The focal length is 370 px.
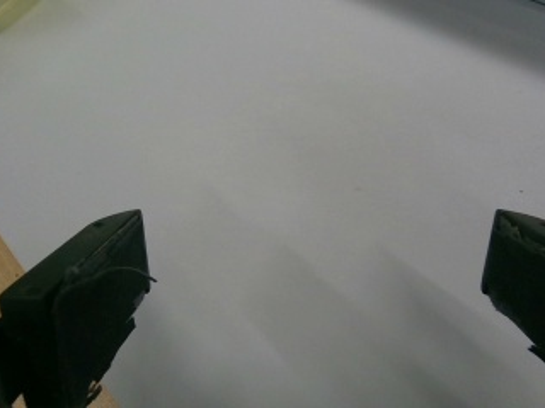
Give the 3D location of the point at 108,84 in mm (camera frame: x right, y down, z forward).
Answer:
(-85, -62, 193)

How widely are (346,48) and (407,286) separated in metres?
0.120

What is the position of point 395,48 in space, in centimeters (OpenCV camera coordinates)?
(6.0, -7.6, 17.7)

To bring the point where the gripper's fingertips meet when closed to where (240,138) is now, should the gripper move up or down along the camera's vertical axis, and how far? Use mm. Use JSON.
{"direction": "up", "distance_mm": 36}

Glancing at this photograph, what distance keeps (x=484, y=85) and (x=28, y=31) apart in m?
0.253

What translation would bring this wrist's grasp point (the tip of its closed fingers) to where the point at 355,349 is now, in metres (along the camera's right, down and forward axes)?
(0.015, 0.041, 0.007)

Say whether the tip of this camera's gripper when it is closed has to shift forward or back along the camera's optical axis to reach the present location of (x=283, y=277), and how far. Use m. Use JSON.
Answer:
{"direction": "forward", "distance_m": 0.021}

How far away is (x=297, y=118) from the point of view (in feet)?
0.544

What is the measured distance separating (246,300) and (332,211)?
4.6 centimetres

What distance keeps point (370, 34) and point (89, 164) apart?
14.9cm

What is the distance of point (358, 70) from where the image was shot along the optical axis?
17.4 cm

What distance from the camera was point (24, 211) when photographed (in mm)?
163

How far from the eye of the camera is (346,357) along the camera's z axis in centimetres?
11.9

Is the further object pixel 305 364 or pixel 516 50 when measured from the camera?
pixel 516 50

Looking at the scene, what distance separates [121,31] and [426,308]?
0.211 m

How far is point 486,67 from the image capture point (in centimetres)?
16.4

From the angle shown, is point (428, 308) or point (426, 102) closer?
point (428, 308)

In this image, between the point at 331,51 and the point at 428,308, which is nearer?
the point at 428,308

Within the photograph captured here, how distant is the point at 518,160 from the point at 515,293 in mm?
84

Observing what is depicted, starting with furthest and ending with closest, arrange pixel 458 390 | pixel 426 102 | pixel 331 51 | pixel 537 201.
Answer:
pixel 331 51 > pixel 426 102 > pixel 537 201 > pixel 458 390

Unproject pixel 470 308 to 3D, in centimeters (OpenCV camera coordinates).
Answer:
(6.5, 3.4, 12.0)

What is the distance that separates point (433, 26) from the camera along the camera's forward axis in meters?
0.180

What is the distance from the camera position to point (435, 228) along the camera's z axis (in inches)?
5.26

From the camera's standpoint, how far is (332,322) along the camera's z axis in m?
0.124

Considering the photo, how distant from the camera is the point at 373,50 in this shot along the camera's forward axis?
179 millimetres

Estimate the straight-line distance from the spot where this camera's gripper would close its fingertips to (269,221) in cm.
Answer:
3.5

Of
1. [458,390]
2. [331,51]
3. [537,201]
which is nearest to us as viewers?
[458,390]
